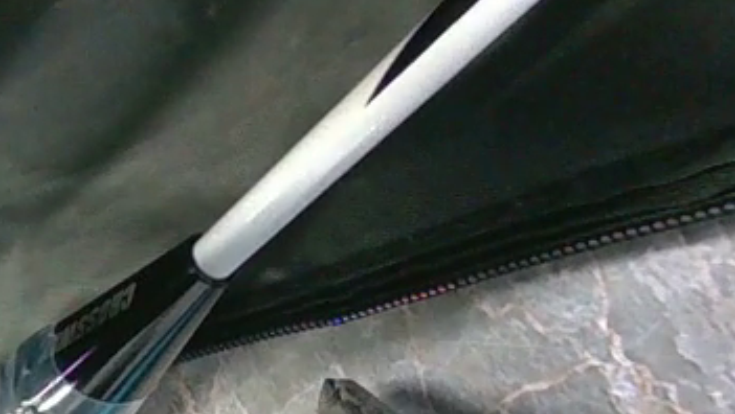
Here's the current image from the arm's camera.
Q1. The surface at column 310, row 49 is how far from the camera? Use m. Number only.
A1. 0.148

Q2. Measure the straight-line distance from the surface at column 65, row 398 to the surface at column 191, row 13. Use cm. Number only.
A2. 6.8

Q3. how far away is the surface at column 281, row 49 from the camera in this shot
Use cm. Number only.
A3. 14.9

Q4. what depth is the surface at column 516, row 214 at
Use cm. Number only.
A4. 14.1

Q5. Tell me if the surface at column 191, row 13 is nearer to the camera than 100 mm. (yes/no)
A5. No

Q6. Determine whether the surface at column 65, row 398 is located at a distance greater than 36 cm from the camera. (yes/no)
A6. No

